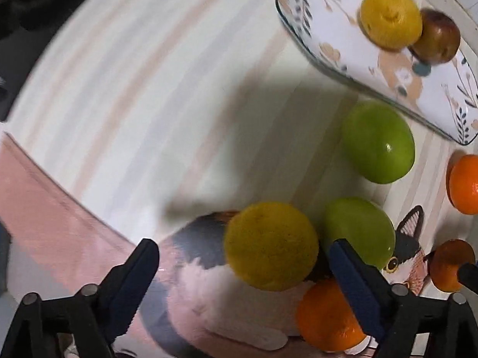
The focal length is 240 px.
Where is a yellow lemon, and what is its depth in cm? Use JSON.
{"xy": [270, 240], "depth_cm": 12.4}
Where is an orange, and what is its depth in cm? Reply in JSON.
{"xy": [328, 323], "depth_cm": 12.9}
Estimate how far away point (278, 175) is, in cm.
17.6
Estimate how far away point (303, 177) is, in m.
0.177
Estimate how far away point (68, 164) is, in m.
0.164
